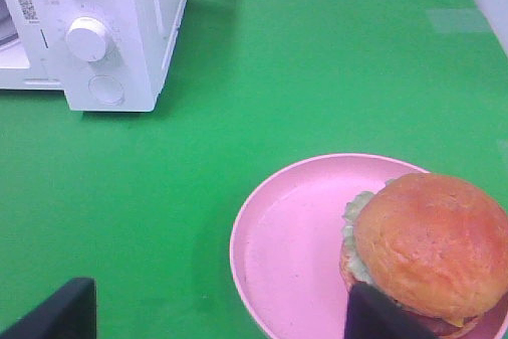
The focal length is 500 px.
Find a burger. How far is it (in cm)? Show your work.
Location: (434, 241)
Endpoints: (351, 200), (507, 291)
Size in the image = sqrt((507 - 351)^2 + (291 - 200)^2) = 181 px
Real size ≈ 11.7 cm
Depth = focal length * real size / size in the image = 500 * 11.7 / 181 = 32.3 cm
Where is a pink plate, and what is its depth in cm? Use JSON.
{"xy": [290, 253], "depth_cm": 41.3}
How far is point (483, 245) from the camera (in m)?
0.304
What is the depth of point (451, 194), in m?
0.324
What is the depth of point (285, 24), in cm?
65.1
